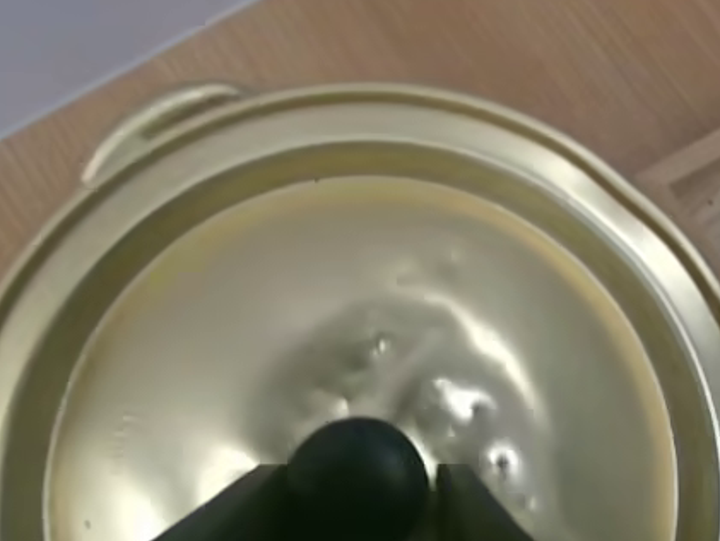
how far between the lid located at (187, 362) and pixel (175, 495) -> Around 2.7 cm.
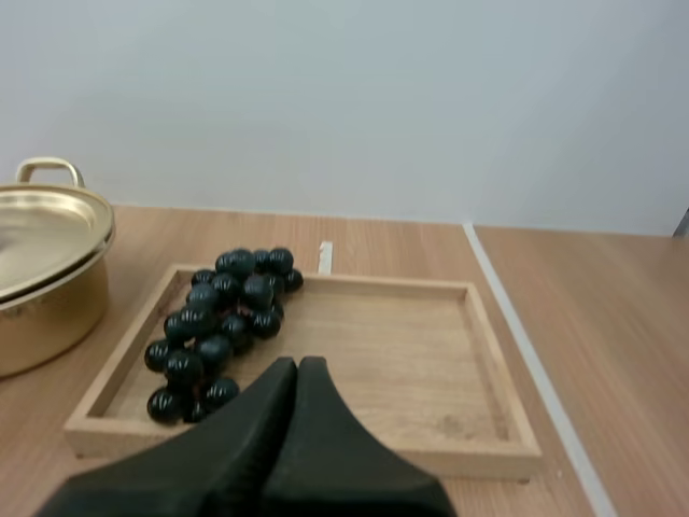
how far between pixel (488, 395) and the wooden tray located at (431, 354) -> Around 4.9 cm.
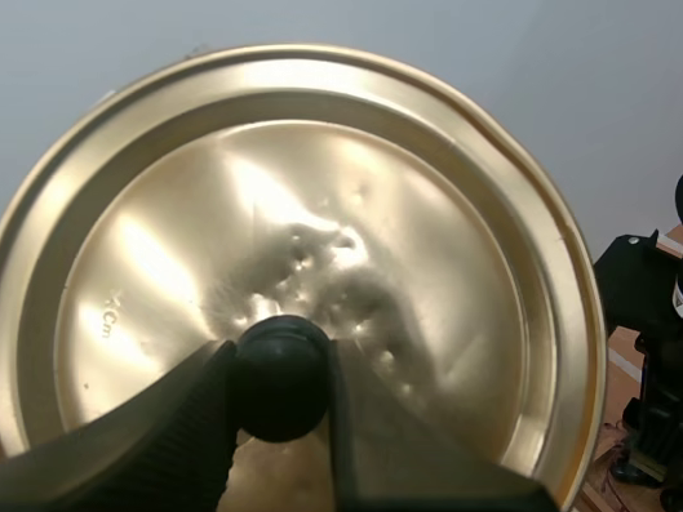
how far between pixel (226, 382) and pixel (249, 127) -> Around 7.5 cm.
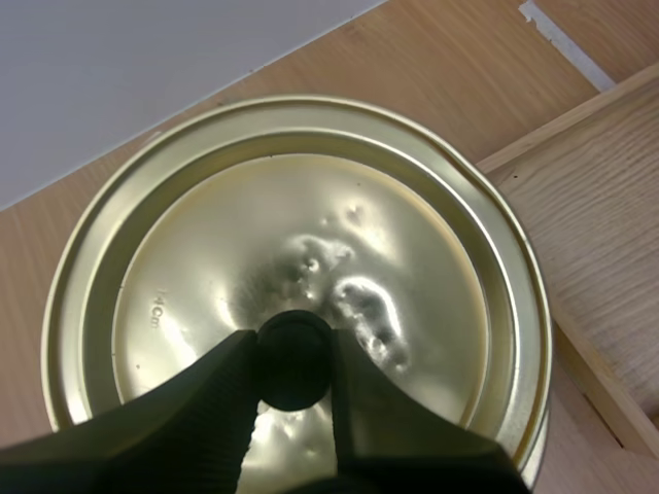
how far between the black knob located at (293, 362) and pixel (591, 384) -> Around 16.1 cm.
